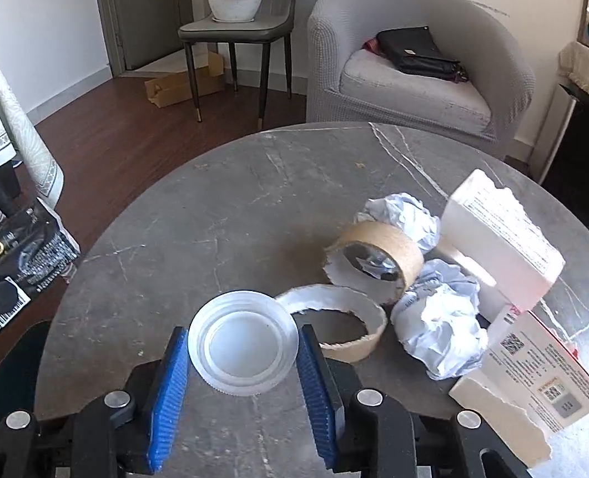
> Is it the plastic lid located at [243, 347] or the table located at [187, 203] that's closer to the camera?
I'd say the plastic lid.
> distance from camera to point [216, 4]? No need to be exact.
Point [216, 4] sits about 111 cm away.
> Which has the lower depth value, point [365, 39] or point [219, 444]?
Point [219, 444] is closer.
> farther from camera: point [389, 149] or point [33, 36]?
point [33, 36]
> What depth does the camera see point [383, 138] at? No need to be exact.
33 cm from the camera.
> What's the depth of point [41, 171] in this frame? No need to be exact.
51 cm.
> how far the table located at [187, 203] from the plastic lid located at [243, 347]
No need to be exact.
About 15 cm.
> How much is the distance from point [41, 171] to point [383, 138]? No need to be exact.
59 cm
